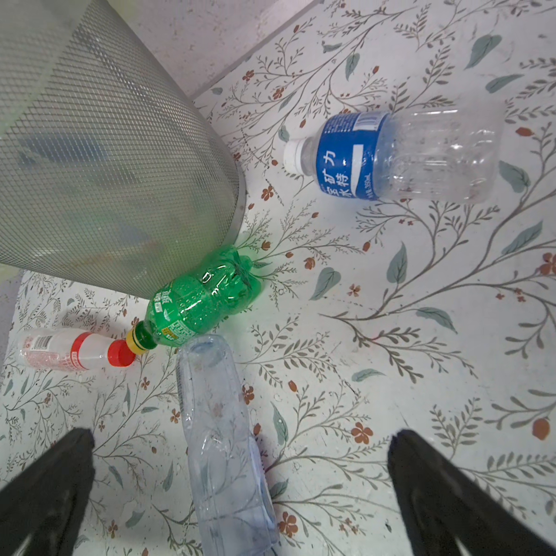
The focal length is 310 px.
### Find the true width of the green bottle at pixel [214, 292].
2.3 inches

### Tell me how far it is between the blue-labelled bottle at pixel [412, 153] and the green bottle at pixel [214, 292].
7.5 inches

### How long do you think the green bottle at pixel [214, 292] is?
6.4 inches

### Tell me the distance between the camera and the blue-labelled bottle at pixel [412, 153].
8.8 inches

